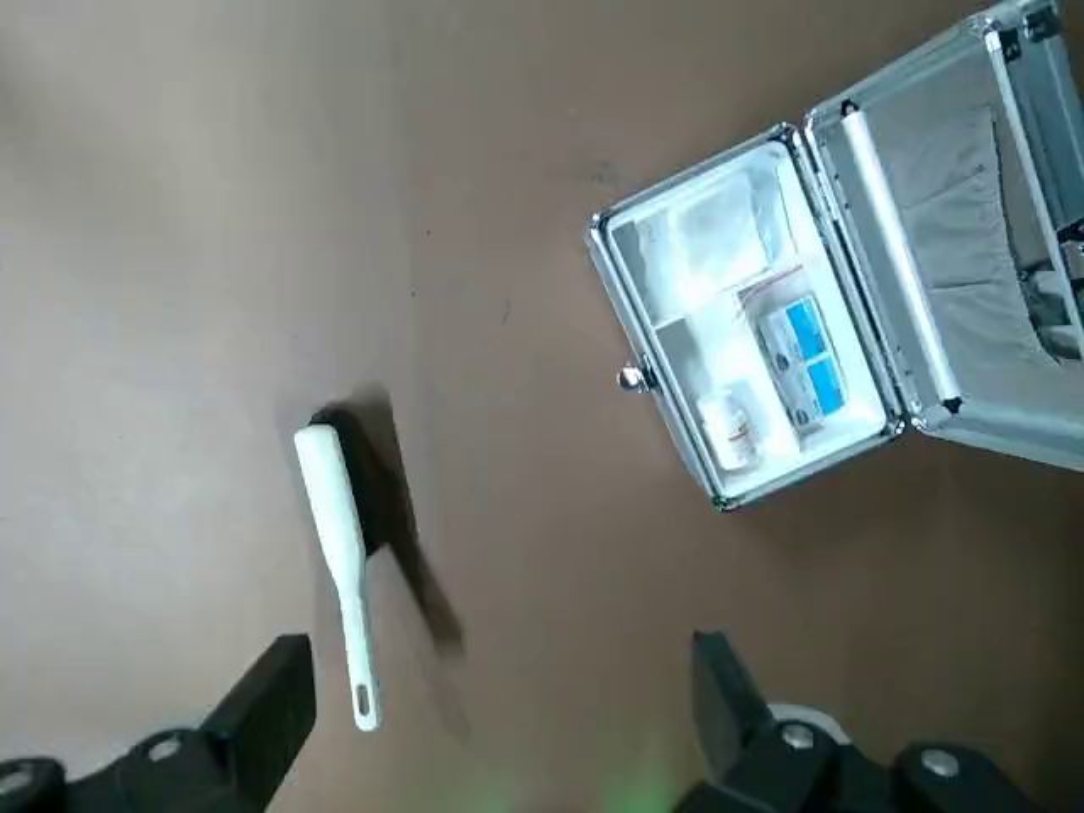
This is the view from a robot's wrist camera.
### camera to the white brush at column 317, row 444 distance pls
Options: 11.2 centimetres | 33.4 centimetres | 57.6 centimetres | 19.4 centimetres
57.6 centimetres

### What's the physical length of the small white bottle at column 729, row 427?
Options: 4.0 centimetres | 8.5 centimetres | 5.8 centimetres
5.8 centimetres

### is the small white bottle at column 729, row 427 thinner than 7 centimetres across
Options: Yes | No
Yes

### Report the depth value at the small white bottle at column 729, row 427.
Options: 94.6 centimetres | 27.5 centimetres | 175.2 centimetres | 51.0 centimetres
51.0 centimetres

